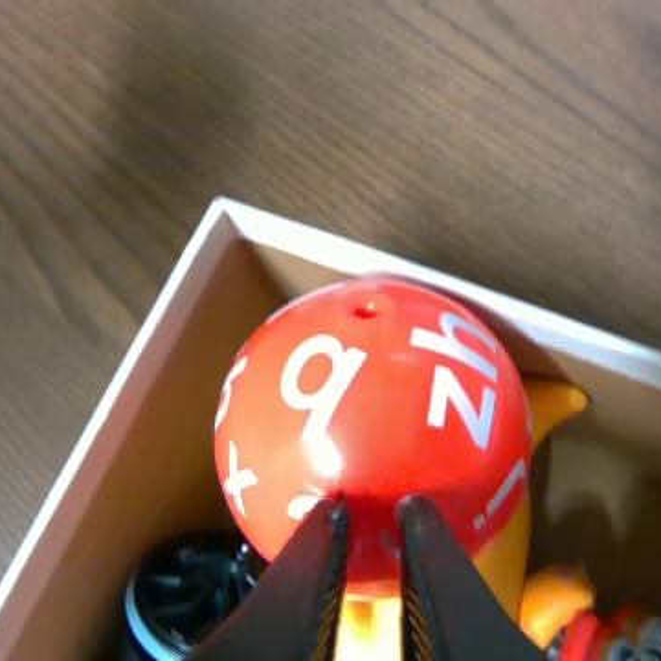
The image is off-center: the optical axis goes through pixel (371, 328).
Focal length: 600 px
(1) Give the vector from the gripper fingertips to the red ball in m, in the camera frame with x right, y down, z forward.
Solution: (0.001, -0.021, -0.001)
